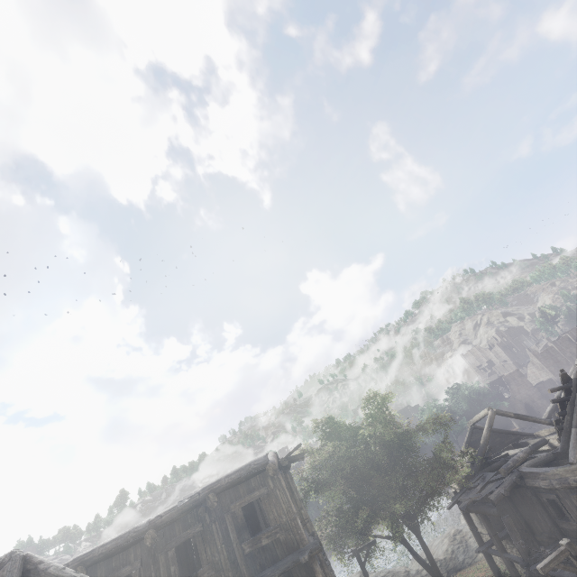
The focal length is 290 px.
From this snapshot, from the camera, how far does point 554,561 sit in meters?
9.62

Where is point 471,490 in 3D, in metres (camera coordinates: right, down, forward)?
(11.62, 12.81, 18.27)

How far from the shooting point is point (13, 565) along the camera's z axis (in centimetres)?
550

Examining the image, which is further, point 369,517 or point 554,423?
point 369,517

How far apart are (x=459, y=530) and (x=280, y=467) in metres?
25.0

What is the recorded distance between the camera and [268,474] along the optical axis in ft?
34.2

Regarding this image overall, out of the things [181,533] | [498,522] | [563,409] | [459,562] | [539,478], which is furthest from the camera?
[459,562]

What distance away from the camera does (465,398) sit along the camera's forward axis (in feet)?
202

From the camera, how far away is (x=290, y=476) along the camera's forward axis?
12.9 meters

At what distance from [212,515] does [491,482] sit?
1700 cm

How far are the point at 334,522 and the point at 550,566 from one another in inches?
641

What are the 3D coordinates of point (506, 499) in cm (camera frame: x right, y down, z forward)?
(1341, 1302, 1777)

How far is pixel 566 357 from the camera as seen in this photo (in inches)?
2440

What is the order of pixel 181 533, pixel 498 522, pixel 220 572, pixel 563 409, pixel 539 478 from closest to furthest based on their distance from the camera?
1. pixel 220 572
2. pixel 181 533
3. pixel 539 478
4. pixel 563 409
5. pixel 498 522

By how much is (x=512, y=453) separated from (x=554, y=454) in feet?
22.0

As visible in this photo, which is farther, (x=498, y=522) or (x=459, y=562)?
(x=459, y=562)

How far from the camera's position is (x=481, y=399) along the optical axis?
200 ft

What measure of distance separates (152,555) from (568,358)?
273ft

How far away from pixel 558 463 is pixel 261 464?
698 inches

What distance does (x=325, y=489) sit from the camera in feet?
62.8

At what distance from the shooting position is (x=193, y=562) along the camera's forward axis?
35.8ft

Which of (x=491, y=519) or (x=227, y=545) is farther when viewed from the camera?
(x=491, y=519)

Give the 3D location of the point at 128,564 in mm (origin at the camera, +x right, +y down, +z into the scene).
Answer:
(-5166, 8920, 9312)
